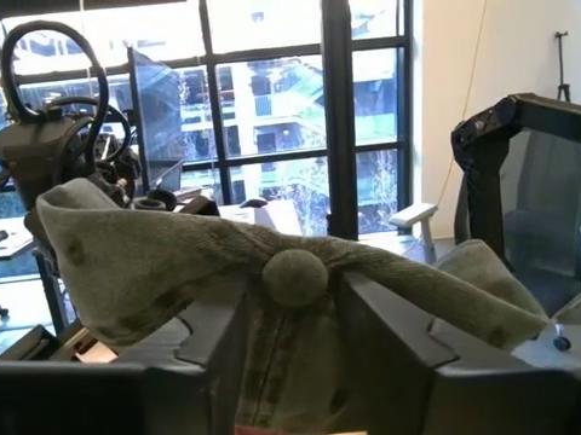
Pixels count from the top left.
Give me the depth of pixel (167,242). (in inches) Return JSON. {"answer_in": 4.4}
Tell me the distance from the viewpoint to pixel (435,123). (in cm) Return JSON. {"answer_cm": 331.5}
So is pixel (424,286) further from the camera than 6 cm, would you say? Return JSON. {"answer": true}
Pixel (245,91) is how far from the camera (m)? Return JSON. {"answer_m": 3.412}
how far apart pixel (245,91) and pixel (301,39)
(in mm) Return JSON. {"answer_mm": 663}
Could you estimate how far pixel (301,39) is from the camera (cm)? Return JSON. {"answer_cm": 341.8}
